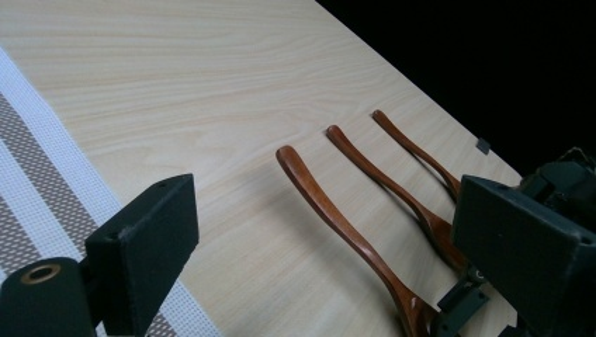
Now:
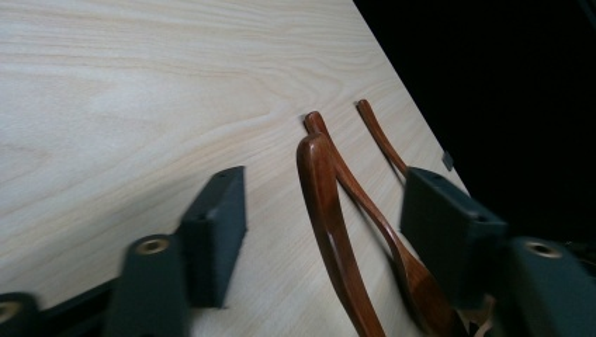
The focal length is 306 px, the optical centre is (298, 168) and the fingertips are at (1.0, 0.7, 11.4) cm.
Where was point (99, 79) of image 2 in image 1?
[198, 130]
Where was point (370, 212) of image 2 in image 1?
[395, 190]
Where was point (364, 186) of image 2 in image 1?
[386, 172]
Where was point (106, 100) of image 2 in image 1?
[203, 140]
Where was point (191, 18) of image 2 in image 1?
[238, 87]
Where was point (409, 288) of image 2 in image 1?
[437, 241]
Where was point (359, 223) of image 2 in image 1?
[383, 198]
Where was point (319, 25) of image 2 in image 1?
[331, 66]
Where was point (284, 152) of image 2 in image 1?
[314, 155]
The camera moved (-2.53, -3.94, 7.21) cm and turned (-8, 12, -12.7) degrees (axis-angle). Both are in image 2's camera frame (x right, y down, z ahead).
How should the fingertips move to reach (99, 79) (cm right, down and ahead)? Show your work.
In image 1: (198, 130)
Lens distortion: small
Corrected for the turn = (198, 130) rotated by (8, -12, 12.7) degrees = (134, 48)
Shift in x = 134 - 99 = 35 px
Pixels from centre = 134 - 298 = -164 px
Depth = (focal length * move right - pixels from centre * move ahead) / shift = (306 * (-2.53) - (-164) * 7.21) / 35 = (-774.18 - (-1182.44)) / 35 = 408.26 / 35 = 11.7 cm
Right of the camera = (x - centre x) * depth / focal length = (99 - 298) * 11.7 / 306 = -7.6 cm
Down from the camera = (y - centre y) * depth / focal length = (79 - 168) * 11.7 / 306 = -3.4 cm
From the fingertips = (right, down, depth) - fingertips = (-7.6, -3.4, 11.7) - (1.0, 0.7, 11.4) = (-8.6, -4.1, 0.3) cm
Between the fingers? no
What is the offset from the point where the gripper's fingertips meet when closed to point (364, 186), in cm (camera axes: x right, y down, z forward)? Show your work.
In image 1: (386, 172)
Lens distortion: small
Corrected for the turn = (386, 172) rotated by (8, -12, 12.7) degrees = (322, 142)
Shift in y = 142 - 186 = -44 px
Pixels from centre = 142 - 168 = -26 px
Depth = (focal length * move down - pixels from centre * move ahead) / shift = (306 * (-3.94) - (-26) * 7.21) / (-44) = (-1205.64 - (-187.46)) / (-44) = -1018.18 / (-44) = 23.1 cm
Right of the camera = (x - centre x) * depth / focal length = (364 - 298) * 23.1 / 306 = 5.0 cm
Down from the camera = (y - centre y) * depth / focal length = (186 - 168) * 23.1 / 306 = 1.4 cm
From the fingertips = (right, down, depth) - fingertips = (5.0, 1.4, 23.1) - (1.0, 0.7, 11.4) = (4.0, 0.7, 11.7) cm
Between the fingers? no
